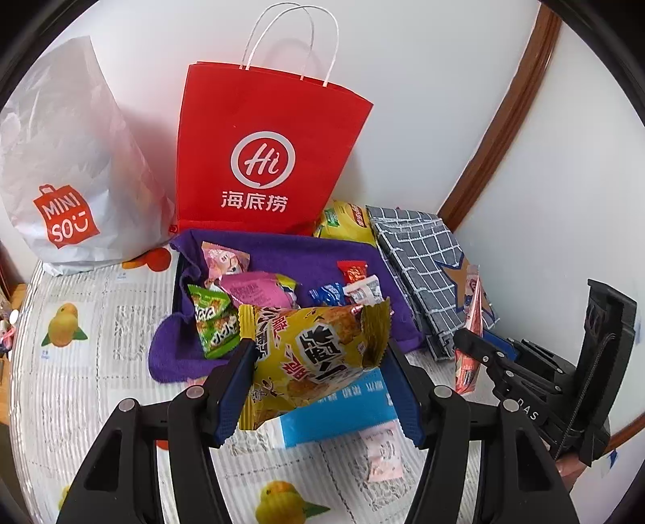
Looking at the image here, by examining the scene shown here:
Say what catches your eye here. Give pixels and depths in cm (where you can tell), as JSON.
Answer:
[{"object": "crinkly yellow foil snack bag", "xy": [311, 355], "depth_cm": 9.8}, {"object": "blue rectangular packet", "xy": [343, 407], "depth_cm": 21.5}, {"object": "small pink sachet", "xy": [383, 452], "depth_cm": 22.6}, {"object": "purple cloth-lined tray", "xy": [298, 250], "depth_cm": 40.6}, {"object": "fruit-print tablecloth", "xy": [81, 363]}]

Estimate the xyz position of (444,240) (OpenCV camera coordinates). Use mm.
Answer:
(298, -95, 529)

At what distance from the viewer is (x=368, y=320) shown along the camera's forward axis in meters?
0.10

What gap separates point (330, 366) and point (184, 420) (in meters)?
0.06

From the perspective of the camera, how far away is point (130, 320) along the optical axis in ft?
0.79

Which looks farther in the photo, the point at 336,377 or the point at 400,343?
the point at 400,343

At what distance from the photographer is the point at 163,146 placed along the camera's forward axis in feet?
1.00

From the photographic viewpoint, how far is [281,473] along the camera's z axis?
0.649ft

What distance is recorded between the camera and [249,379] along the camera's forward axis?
97mm

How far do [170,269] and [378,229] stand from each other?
1.187 ft

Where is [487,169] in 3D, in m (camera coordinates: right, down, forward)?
(0.472, -0.308, 0.518)

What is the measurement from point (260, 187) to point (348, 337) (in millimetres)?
279

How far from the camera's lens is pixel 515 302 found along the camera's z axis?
50.4 centimetres

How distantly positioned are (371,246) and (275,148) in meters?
0.25

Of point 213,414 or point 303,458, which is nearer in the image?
point 213,414

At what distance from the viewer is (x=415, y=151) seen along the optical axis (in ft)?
1.59

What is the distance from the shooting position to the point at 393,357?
9.3 cm
